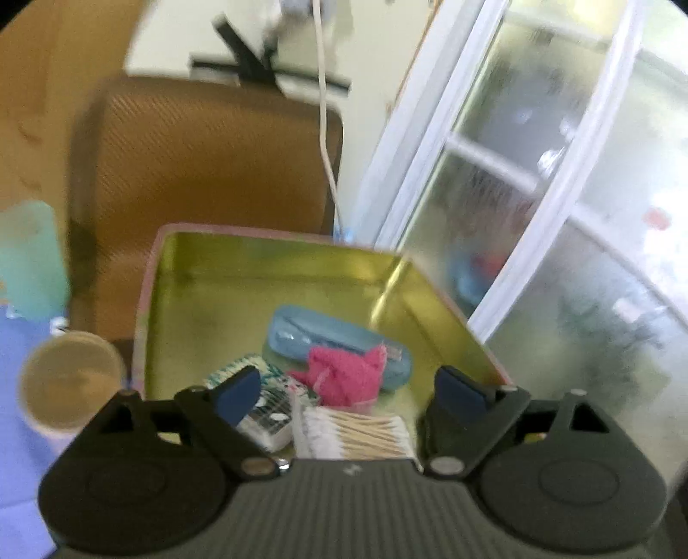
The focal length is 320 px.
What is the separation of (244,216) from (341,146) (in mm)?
176

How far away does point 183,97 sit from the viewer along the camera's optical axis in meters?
0.247

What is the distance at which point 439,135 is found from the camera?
0.460 metres

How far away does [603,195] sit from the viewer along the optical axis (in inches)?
11.04

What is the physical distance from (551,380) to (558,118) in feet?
1.199

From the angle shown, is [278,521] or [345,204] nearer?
[278,521]

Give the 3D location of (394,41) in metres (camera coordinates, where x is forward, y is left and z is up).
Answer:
(0.368, -0.064, 0.382)

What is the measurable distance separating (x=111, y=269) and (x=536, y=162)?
0.557 metres

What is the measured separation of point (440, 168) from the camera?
0.489m

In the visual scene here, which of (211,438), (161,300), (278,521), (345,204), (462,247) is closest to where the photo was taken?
(278,521)

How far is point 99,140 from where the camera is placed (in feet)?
0.691

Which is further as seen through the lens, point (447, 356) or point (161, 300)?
point (447, 356)

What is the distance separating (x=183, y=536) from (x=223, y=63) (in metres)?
0.390

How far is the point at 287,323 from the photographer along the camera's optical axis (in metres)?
0.287

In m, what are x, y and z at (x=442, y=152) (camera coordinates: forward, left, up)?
(0.478, -0.149, 0.233)

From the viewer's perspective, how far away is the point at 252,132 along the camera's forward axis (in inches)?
12.47

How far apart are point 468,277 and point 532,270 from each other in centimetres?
12.6

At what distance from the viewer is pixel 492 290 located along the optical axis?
40.4cm

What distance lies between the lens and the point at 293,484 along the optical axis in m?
0.052

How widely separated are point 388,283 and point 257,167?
0.227 meters

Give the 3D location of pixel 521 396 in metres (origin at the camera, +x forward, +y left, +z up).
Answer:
(0.084, -0.052, -0.032)

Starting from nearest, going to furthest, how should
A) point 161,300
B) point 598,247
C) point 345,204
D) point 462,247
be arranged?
point 161,300
point 598,247
point 462,247
point 345,204

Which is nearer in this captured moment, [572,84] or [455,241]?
[572,84]
